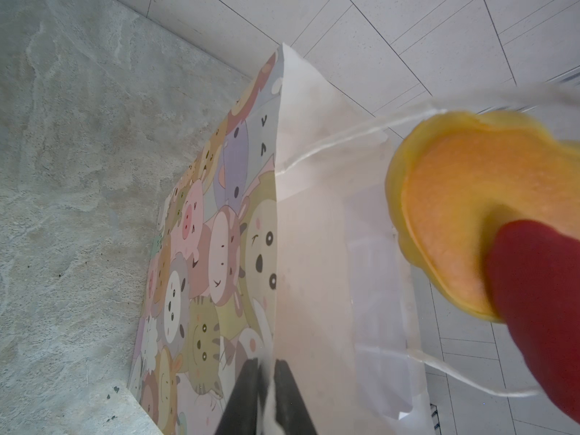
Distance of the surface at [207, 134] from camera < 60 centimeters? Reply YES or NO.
YES.
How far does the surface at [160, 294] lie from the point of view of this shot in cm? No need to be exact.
~22 centimeters.
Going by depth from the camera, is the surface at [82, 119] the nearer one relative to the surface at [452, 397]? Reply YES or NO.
YES.
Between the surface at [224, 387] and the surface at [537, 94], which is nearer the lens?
The surface at [224, 387].
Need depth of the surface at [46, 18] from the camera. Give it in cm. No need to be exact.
~29 centimeters.
